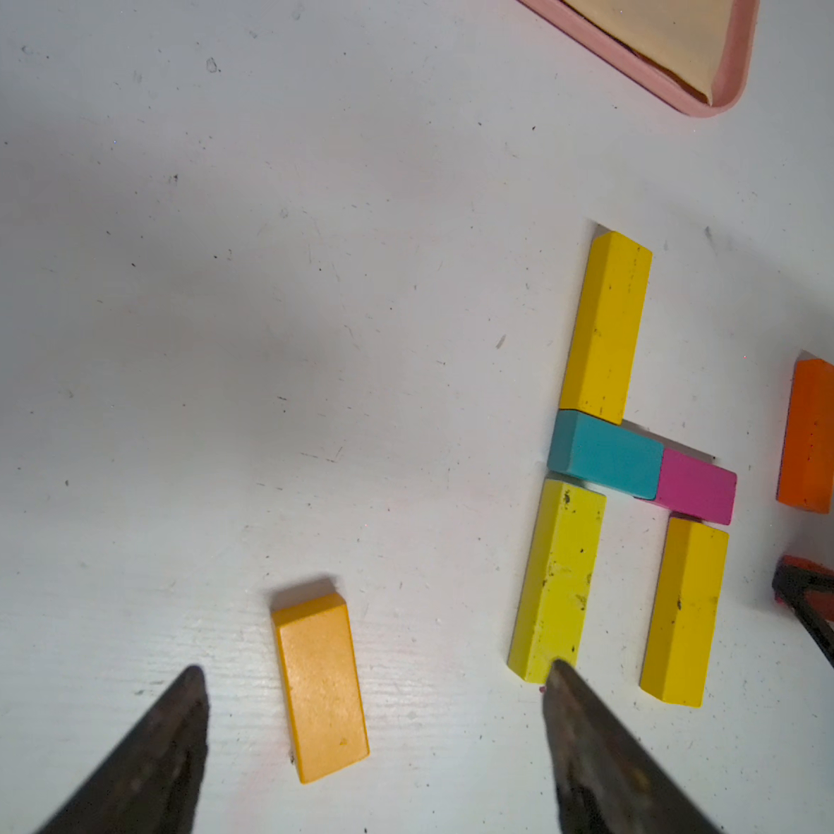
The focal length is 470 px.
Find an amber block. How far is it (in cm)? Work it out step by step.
Position in the image: (319, 689)
Edge pixels: (283, 685), (357, 674)
Size in the image = √((357 - 283)² + (685 - 674)²) = 75 px
Physical size ≈ 2.9 cm
Depth = focal length × physical size / size in the image = 470 × 2.9 / 75 = 18.2 cm
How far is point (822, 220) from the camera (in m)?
0.322
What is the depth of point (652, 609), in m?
0.263
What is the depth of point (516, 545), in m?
0.233
